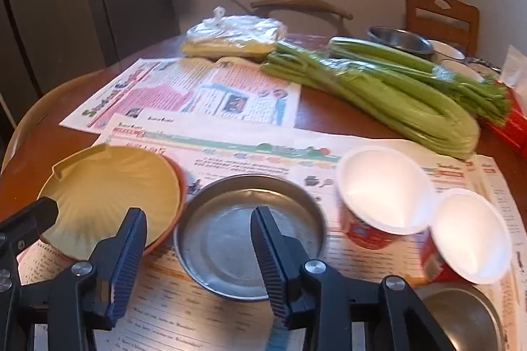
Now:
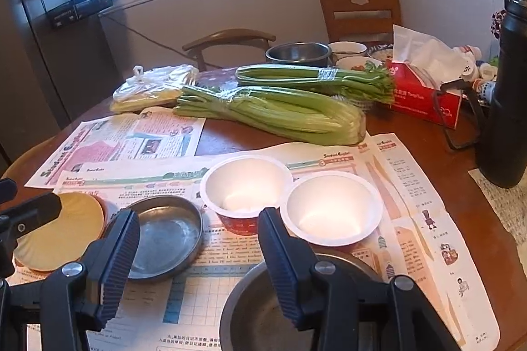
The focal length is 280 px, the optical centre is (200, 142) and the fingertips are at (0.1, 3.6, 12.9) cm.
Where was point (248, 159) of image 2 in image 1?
[387, 151]
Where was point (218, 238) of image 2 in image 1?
[337, 247]
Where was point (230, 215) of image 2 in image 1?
[369, 223]
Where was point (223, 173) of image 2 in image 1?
[358, 162]
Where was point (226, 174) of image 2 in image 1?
[361, 164]
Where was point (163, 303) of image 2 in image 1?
[264, 331]
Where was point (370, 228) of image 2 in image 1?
[503, 268]
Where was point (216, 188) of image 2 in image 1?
[348, 181]
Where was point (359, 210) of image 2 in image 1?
[490, 243]
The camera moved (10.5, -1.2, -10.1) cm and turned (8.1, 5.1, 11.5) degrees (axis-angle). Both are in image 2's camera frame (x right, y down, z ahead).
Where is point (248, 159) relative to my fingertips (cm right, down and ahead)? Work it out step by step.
Match in image 1: (387, 151)
Lens distortion: too large to triangulate
Estimated depth ≈ 35.5 cm
Right of the camera = (x − centre x) × depth ÷ focal length = (248 − 200) × 35.5 ÷ 280 = 6.1 cm
Down from the camera = (y − centre y) × depth ÷ focal length = (159 − 142) × 35.5 ÷ 280 = 2.2 cm
Offset = (right, down, depth) − fingertips = (6.1, 2.2, 35.5) − (0.1, 3.6, 12.9) = (6.0, -1.4, 22.6) cm
Would the fingertips close on that exact spot? no
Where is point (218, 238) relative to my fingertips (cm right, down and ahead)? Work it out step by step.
Match in image 1: (337, 247)
Lens distortion: too large to triangulate
Estimated depth ≈ 32.0 cm
Right of the camera ≈ 2.0 cm
Down from the camera ≈ 11.5 cm
Offset = (right, down, depth) − fingertips = (2.0, 11.5, 32.0) − (0.1, 3.6, 12.9) = (1.9, 7.9, 19.1) cm
Would the fingertips close on that exact spot? no
